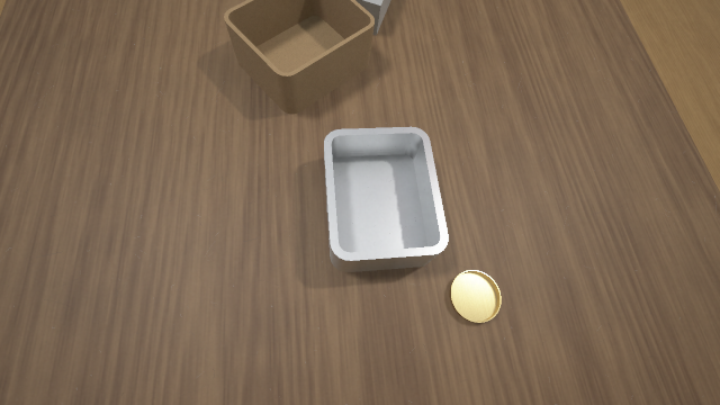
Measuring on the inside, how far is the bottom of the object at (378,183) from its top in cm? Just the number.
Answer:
4.8
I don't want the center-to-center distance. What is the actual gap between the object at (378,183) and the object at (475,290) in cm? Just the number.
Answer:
3.2
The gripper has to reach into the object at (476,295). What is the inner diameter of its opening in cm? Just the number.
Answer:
5.3
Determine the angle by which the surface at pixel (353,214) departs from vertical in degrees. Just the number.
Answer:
90
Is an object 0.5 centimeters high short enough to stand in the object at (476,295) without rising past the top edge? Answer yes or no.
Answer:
yes
